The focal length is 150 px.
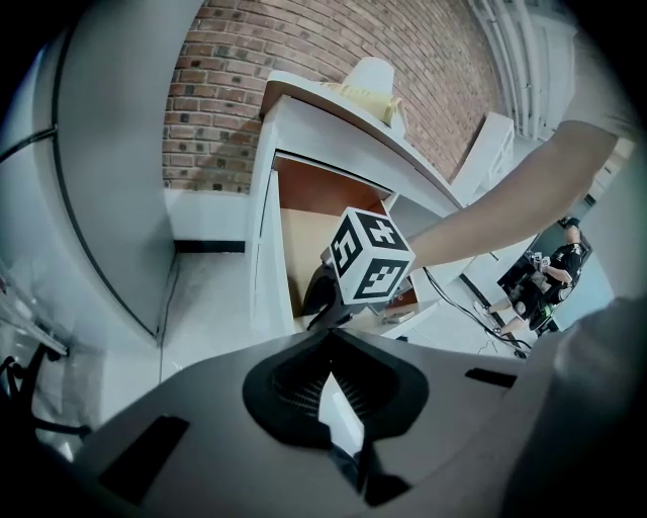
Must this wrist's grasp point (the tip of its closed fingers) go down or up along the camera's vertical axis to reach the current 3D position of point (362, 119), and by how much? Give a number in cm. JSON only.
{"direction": "up", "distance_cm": 24.0}

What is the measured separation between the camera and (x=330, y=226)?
0.40m

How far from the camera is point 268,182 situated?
242mm

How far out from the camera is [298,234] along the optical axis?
34.2 centimetres

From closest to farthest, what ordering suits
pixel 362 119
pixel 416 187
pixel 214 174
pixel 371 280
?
pixel 371 280 < pixel 362 119 < pixel 416 187 < pixel 214 174

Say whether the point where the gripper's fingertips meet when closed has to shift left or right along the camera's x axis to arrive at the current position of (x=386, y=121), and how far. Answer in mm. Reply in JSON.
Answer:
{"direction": "right", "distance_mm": 81}

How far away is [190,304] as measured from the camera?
0.54 metres

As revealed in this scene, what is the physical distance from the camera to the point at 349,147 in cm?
23.7

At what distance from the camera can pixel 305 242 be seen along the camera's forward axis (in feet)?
1.12

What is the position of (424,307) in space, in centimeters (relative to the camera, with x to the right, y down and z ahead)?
(17.9, 9.2, 24.3)

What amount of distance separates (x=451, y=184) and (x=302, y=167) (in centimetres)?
180.6

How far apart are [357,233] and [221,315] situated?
2.373 ft

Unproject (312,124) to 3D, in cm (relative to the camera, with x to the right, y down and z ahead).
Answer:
(-2.0, -20.2, 19.1)

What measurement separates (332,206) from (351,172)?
112mm

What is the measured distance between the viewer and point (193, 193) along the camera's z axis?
566 mm

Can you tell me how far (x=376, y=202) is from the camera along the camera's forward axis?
1.323 ft

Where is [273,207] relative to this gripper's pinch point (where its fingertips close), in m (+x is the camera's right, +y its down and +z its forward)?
(-0.087, -0.127, 0.107)

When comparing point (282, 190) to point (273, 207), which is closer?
point (273, 207)

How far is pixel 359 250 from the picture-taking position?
5.33 inches

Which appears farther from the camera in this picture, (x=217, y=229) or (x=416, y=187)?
(x=217, y=229)

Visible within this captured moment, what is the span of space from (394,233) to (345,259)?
0.204ft

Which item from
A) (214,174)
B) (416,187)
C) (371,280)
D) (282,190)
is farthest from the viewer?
(214,174)

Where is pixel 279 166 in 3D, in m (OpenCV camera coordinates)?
(-0.080, -0.157, 0.237)

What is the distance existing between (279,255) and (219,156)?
70.1 cm

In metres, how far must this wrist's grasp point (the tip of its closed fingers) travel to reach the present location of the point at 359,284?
0.05

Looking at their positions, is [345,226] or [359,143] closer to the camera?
[345,226]

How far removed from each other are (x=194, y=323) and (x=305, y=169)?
2.375 feet
